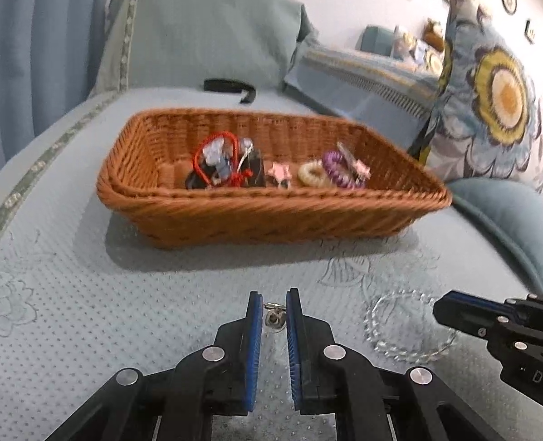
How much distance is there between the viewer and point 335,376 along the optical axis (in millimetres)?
71

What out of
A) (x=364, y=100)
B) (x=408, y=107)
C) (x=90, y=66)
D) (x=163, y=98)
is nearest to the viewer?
(x=408, y=107)

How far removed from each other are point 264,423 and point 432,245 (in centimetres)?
24.9

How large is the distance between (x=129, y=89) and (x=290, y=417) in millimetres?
1066

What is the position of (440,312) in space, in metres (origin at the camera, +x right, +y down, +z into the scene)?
(0.106, 0.057, 0.144)

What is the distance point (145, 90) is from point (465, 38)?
35.57 inches

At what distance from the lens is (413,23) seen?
1176 millimetres

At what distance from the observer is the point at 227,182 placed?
0.206 m

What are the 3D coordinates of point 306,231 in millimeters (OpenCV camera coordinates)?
(27, 8, 214)

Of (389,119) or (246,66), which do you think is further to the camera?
(246,66)

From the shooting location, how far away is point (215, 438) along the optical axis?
0.327ft

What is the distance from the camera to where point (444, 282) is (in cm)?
21.8

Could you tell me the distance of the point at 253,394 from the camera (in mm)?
69

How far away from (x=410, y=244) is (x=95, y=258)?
286mm

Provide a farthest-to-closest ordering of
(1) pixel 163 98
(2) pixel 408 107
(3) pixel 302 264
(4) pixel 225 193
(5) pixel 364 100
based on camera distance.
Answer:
(1) pixel 163 98 → (5) pixel 364 100 → (2) pixel 408 107 → (3) pixel 302 264 → (4) pixel 225 193

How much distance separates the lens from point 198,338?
0.145 metres

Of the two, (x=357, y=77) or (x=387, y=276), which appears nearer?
(x=387, y=276)

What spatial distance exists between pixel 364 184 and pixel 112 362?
25.6cm

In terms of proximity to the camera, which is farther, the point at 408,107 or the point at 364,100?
the point at 364,100

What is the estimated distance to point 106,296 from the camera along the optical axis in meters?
0.154

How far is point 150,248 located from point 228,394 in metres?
0.155

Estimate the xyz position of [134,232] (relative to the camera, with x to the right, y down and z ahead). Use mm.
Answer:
(-112, 9, 207)

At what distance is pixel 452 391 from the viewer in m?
0.054
